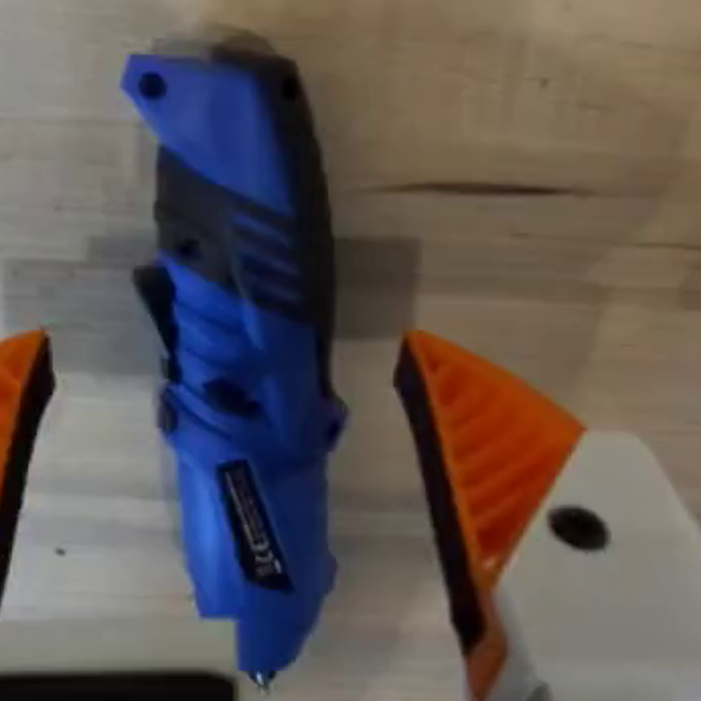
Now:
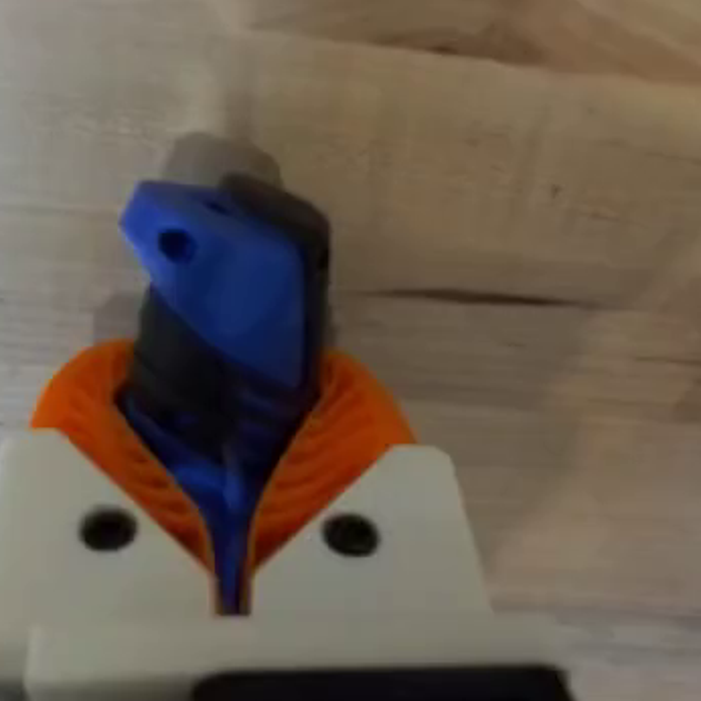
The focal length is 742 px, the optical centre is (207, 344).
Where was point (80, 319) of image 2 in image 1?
[127, 223]
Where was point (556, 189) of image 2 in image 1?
[546, 81]
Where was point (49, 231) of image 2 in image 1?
[99, 141]
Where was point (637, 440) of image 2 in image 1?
[641, 328]
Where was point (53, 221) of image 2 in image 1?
[102, 131]
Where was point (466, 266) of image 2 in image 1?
[470, 159]
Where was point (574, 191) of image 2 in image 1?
[562, 82]
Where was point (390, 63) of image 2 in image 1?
out of view
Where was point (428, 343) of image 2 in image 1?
[439, 236]
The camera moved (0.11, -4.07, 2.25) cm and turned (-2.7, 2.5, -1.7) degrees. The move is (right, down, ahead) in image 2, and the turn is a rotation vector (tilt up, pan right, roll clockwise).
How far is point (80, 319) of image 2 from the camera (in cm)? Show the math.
In image 1: (127, 223)
Lens distortion: small
With the camera's turn undone = (127, 223) rotated by (2.7, -2.5, 1.7) degrees = (97, 183)
Parallax in y = 183 - 319 = -136 px
Pixels from centre = 183 - 344 = -161 px
Depth = (focal length * move down - pixels from centre * move ahead) / parallax = (742 * (-4.07) - (-161) * 2.25) / (-136) = (-3019.94 - (-362.25)) / (-136) = -2657.69 / (-136) = 19.5 cm
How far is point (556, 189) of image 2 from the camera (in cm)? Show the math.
In image 1: (546, 81)
Lens distortion: small
With the camera's turn undone = (546, 81) rotated by (2.7, -2.5, 1.7) degrees = (521, 56)
Parallax in y = 56 - 189 = -133 px
Pixels from centre = 56 - 344 = -288 px
Depth = (focal length * move down - pixels from centre * move ahead) / parallax = (742 * (-4.07) - (-288) * 2.25) / (-133) = (-3019.94 - (-648)) / (-133) = -2371.94 / (-133) = 17.8 cm
